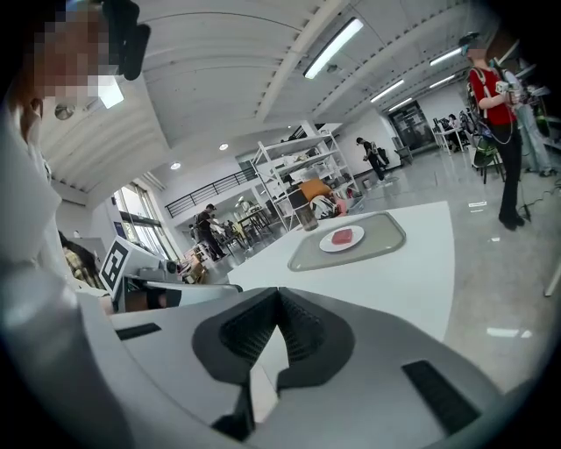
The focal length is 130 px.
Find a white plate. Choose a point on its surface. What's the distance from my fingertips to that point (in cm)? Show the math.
Where the fingertips would meet: pixel (271, 285), depth: about 10.7 cm
White plate: pixel (326, 245), depth: about 43.3 cm
Forward = object depth - fingertip depth = 43.3 - 10.7 = 32.6 cm
Right of the fingertips: about 16.5 cm
Down from the fingertips: about 2.7 cm
Total distance = sqrt(forward^2 + right^2 + down^2) = sqrt(32.6^2 + 16.5^2 + 2.7^2) = 36.6 cm
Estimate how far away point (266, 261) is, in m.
0.61
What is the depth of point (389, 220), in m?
0.37
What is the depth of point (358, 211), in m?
2.26
